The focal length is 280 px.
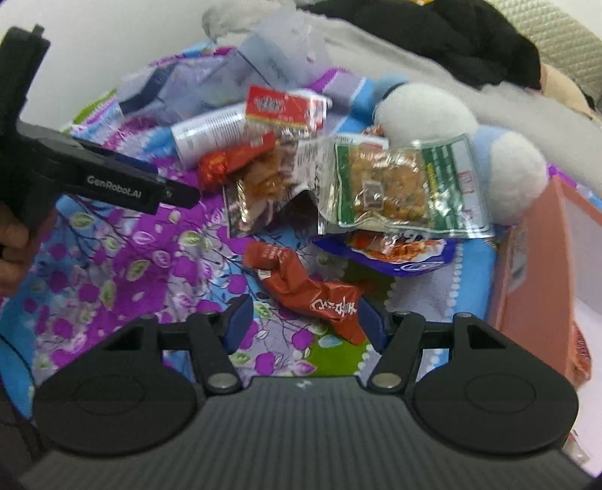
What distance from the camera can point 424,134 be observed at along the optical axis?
0.265 m

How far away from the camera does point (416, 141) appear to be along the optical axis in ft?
0.880

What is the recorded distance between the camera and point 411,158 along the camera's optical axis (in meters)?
0.258

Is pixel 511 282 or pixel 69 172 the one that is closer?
pixel 69 172

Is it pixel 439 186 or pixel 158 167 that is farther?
pixel 158 167

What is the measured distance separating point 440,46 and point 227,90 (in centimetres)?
47.5

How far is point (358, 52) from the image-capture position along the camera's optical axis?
0.449 metres

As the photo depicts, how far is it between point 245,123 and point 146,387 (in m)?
0.314

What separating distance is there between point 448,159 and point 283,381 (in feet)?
0.865

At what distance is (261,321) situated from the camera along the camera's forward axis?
0.215 m

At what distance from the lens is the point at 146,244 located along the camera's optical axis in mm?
233

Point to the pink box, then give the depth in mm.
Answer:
(534, 264), 173 mm

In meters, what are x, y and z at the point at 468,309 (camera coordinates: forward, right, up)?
(0.218, 0.149, -0.069)

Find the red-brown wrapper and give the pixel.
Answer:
(309, 290)

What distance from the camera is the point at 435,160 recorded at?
0.832ft

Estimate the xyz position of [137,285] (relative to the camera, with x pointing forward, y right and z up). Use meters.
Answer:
(0.208, -0.145, -0.045)

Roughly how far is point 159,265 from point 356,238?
174mm

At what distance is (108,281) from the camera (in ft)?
0.719

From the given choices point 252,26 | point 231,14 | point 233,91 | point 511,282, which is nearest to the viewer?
point 511,282
